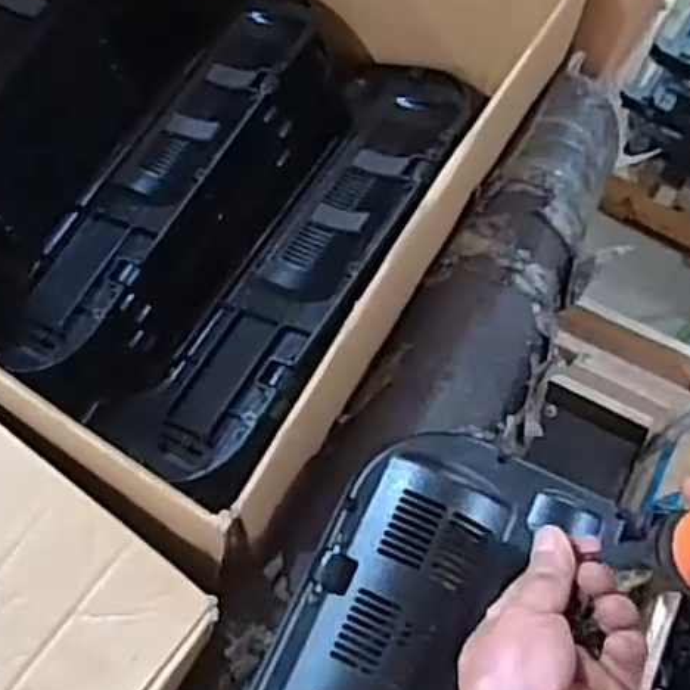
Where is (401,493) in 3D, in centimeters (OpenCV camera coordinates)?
(3.5, 9.6, 56.9)

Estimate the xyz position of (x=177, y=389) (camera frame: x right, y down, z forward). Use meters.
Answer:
(-0.146, 0.039, 0.736)

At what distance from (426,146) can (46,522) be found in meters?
0.492

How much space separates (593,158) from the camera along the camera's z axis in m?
0.766

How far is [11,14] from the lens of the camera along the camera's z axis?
76.4 cm

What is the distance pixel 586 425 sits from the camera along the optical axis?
870mm

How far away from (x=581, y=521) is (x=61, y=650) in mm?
345

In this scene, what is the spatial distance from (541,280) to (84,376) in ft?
1.280

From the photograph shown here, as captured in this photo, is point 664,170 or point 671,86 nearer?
point 671,86

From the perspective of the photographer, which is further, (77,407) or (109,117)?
(109,117)

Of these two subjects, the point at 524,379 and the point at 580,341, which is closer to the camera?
the point at 524,379

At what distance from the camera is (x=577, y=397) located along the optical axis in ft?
2.887

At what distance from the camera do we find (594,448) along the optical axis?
86.6cm

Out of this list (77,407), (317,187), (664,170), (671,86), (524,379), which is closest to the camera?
(524,379)

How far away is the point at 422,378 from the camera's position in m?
0.667

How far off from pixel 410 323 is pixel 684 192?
1.150m

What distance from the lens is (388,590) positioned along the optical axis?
1.777 ft

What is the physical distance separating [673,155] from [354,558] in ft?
4.484

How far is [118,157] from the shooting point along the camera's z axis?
82.6cm

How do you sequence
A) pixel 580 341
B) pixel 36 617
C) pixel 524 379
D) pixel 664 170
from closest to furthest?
pixel 36 617 → pixel 524 379 → pixel 580 341 → pixel 664 170

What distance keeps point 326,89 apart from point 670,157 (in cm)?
99.5

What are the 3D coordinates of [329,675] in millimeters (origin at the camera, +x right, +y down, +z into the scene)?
(-10, 200, 519)

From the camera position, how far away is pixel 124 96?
87.4cm
